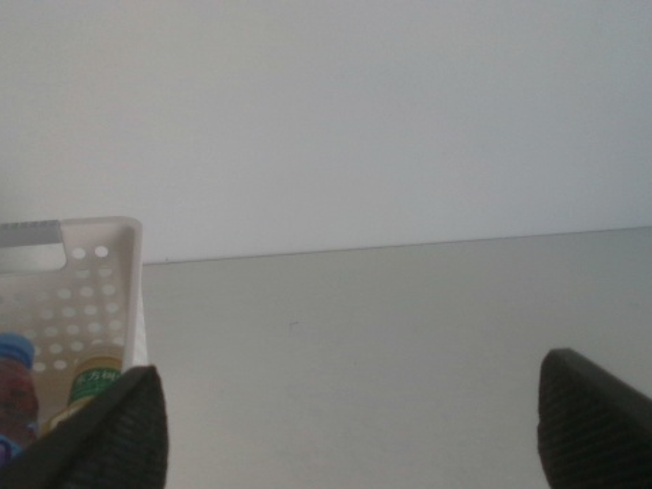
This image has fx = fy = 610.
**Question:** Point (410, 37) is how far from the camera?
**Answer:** Around 56.2 centimetres.

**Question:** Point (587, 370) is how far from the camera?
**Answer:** Around 10.4 centimetres.

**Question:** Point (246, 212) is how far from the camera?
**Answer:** Around 63.6 centimetres.

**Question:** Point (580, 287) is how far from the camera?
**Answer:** Around 62.9 centimetres.

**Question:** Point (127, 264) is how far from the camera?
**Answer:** Around 45.6 centimetres.

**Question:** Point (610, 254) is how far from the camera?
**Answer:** Around 68.1 centimetres.

